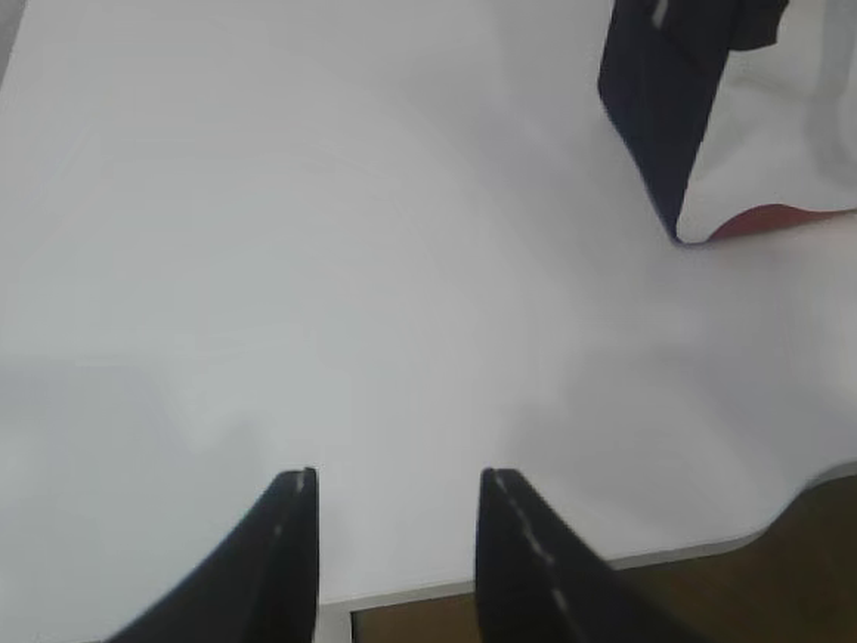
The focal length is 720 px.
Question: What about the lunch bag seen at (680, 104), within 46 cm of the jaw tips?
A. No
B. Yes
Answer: B

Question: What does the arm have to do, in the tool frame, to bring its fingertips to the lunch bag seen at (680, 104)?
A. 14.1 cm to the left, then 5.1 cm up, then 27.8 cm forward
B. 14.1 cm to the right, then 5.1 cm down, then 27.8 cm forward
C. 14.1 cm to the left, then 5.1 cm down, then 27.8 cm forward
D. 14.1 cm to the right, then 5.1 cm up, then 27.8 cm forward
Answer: D

